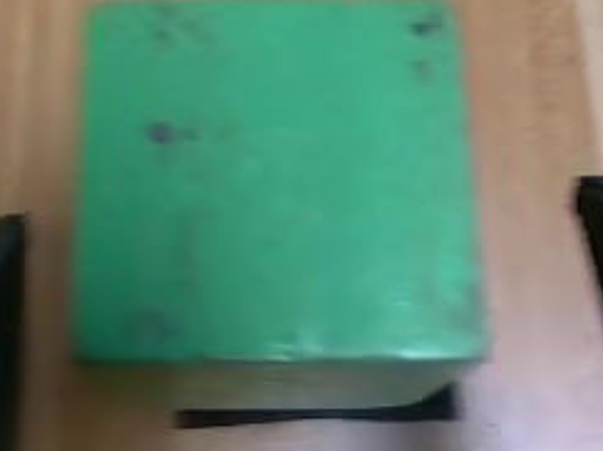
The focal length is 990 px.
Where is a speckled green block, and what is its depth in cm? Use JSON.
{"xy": [274, 246], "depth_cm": 10.7}
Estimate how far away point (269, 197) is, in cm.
10.9
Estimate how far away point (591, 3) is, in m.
0.198
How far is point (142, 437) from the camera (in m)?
0.171
